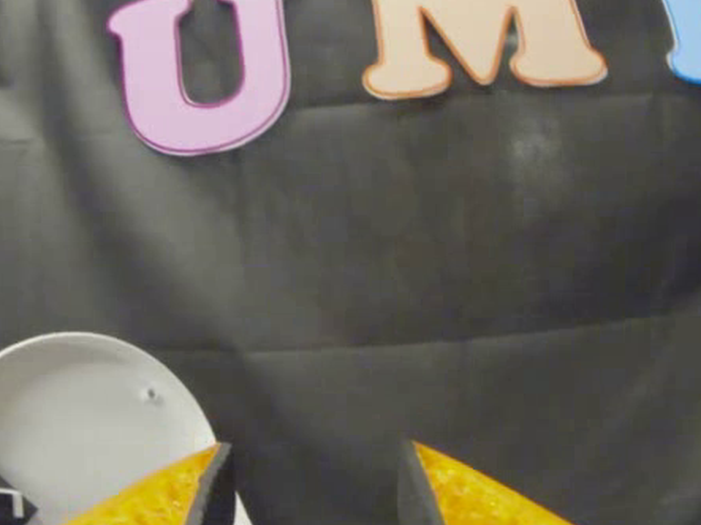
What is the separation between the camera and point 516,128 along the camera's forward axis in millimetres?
627

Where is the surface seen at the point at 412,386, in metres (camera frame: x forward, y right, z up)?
(0.676, 0.084, -0.192)

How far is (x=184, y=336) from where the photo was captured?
2.276 feet

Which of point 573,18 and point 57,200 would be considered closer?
point 573,18

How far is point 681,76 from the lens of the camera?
23.21 inches

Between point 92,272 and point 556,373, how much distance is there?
2.238ft

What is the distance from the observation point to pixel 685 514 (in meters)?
0.630

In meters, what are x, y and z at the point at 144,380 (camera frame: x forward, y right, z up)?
(0.487, -0.208, -0.139)

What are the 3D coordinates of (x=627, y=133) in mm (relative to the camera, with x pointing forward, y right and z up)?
(613, 378, 198)

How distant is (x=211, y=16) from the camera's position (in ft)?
2.119

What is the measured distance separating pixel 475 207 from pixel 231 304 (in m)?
0.355

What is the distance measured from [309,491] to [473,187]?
1.774ft

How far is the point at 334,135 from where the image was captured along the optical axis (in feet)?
2.141

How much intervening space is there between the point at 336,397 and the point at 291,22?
1.929 ft

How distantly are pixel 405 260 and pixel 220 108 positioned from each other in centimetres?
34.3

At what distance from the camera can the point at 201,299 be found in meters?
0.690

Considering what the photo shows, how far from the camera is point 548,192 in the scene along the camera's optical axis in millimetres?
636

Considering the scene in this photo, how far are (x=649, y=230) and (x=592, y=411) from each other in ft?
0.998

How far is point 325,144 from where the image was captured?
65.6 centimetres

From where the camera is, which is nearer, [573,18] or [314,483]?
[573,18]

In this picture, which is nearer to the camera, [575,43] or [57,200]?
[575,43]
